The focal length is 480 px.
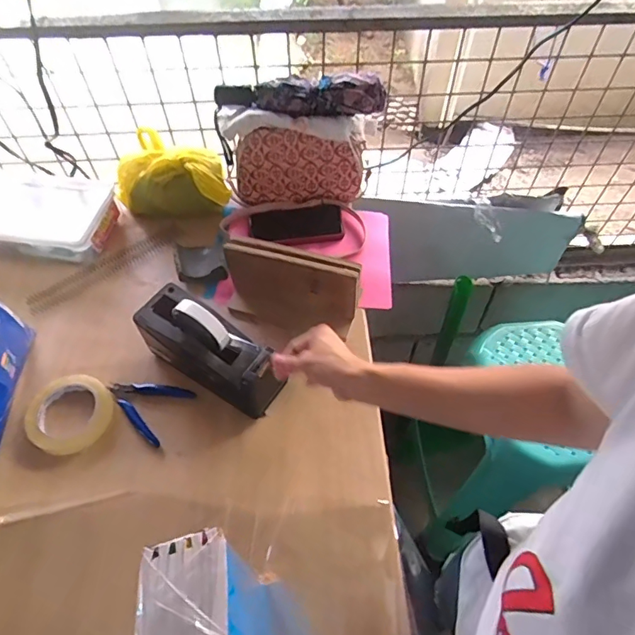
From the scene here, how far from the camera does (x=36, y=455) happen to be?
634 mm

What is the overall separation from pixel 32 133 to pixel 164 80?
0.279m

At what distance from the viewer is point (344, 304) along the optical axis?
0.714m

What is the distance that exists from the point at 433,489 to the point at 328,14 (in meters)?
1.178

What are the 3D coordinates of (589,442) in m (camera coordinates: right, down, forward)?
(0.244, 0.112, 0.428)

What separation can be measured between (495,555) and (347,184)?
2.129 feet

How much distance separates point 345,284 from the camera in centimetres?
67.7

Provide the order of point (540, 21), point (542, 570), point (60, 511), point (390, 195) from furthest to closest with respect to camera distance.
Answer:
point (390, 195)
point (540, 21)
point (60, 511)
point (542, 570)

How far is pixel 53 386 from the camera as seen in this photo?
67.7 centimetres

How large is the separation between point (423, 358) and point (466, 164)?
0.631m

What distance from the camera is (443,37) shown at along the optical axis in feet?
2.580

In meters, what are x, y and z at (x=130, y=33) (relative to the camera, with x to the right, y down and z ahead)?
(-0.295, -0.448, 0.754)

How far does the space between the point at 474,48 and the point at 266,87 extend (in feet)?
1.173

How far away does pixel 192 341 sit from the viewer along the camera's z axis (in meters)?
0.633

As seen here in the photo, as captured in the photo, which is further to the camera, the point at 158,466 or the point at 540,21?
the point at 540,21

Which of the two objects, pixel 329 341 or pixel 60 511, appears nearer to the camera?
pixel 329 341

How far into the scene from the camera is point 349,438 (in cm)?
64.1

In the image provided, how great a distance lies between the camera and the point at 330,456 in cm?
62.5

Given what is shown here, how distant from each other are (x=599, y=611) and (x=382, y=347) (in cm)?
124.5

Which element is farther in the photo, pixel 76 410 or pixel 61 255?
pixel 61 255

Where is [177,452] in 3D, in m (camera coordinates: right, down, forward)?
(-0.185, 0.179, 0.631)

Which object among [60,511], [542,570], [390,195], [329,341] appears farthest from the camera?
[390,195]

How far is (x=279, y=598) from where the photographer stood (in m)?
0.545
